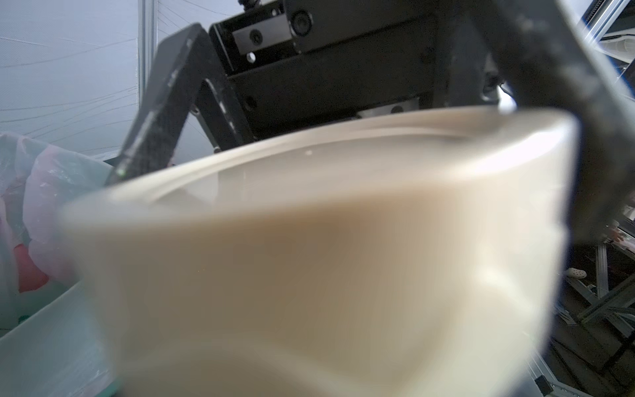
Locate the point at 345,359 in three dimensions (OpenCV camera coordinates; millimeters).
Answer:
(9, 47, 66)

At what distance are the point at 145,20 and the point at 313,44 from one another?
0.820m

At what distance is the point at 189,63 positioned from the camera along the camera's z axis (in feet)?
0.251

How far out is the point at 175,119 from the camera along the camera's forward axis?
0.230 feet

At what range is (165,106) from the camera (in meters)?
0.067

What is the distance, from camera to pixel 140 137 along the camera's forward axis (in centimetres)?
6.1

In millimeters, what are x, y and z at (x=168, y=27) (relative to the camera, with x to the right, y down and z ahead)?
(-425, -449, 650)

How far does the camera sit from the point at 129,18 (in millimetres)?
597

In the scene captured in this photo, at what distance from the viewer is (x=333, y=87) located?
0.328ft

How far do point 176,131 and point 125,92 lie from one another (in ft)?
2.712

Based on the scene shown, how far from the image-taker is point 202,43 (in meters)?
0.083

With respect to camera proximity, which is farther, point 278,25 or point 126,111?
point 126,111

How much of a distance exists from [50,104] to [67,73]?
7.7 cm

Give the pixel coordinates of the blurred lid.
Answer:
[309, 258]

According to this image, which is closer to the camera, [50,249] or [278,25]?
[278,25]

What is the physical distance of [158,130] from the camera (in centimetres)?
6.5

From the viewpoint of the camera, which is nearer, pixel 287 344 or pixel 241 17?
pixel 287 344

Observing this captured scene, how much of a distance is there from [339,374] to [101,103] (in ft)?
2.776
